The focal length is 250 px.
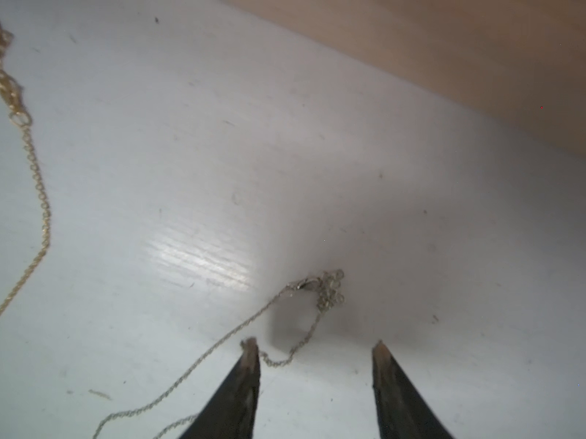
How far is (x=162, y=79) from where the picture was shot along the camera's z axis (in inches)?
3.46

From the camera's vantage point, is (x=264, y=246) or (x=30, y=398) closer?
(x=264, y=246)

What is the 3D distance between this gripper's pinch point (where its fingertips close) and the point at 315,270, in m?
0.031

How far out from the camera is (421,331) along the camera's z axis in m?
0.103

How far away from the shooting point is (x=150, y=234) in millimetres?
101

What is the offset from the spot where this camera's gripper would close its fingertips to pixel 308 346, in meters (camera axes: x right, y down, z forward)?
(-0.001, 0.002, 0.013)

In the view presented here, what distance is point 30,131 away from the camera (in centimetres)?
9.5

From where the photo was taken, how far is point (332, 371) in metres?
0.111

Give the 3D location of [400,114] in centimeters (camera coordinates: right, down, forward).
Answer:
(3.8, -3.5, 8.5)

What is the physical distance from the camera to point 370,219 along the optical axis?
94 millimetres

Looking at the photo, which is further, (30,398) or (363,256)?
(30,398)

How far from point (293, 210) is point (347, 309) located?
46 mm

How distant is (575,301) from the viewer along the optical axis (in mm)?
96

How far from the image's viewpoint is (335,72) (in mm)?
83

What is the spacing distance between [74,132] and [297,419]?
0.144 meters

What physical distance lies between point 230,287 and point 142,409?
73mm

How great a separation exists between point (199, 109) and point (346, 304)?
0.296 feet

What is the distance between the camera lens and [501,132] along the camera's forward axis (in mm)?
84

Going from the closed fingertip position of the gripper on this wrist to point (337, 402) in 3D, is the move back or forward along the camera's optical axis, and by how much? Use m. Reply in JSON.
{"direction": "forward", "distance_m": 0.019}

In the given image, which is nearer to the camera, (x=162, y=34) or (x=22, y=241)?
(x=162, y=34)

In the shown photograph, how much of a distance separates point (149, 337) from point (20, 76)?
0.100 m

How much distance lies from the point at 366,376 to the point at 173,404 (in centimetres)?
9.0

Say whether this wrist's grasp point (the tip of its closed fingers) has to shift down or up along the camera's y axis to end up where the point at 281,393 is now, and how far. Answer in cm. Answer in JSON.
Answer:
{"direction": "down", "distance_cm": 2.5}

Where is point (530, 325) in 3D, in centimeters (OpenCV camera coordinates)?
(10.3, 4.3, 9.9)

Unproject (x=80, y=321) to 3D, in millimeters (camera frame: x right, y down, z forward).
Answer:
(-89, 40, 111)
